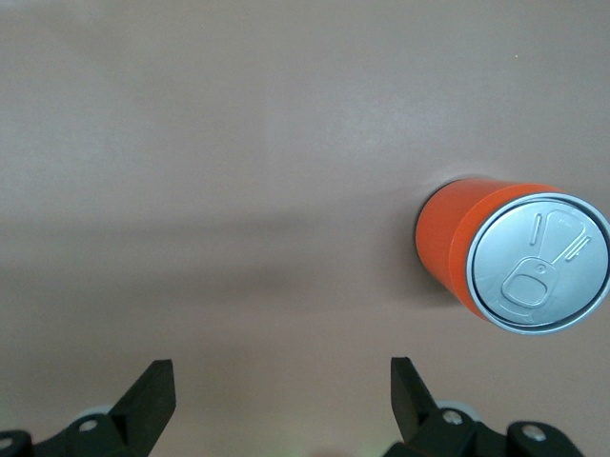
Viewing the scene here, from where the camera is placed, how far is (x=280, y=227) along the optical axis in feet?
2.034

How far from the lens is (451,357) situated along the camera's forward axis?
649 mm

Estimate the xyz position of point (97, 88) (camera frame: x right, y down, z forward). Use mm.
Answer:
(-339, -230, 591)

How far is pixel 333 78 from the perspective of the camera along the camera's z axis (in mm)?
572

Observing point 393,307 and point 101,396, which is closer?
point 393,307

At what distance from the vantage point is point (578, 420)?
0.659 m

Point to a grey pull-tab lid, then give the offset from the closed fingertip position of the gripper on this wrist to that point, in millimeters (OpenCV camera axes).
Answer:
(541, 265), offset (275, -20, 248)

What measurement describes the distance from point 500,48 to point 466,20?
0.219ft

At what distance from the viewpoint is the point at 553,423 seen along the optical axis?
66.2 cm

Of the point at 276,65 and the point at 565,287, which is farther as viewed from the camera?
the point at 276,65

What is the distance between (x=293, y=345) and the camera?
65.9cm

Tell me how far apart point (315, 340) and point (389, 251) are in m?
0.204

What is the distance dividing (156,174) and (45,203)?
0.683 ft

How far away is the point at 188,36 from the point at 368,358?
614 mm

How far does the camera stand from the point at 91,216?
2.075ft

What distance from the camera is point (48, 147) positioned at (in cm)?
61.3

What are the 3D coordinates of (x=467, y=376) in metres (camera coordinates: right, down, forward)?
(0.286, 0.262, 0.654)

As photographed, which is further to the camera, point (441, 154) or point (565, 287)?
point (441, 154)
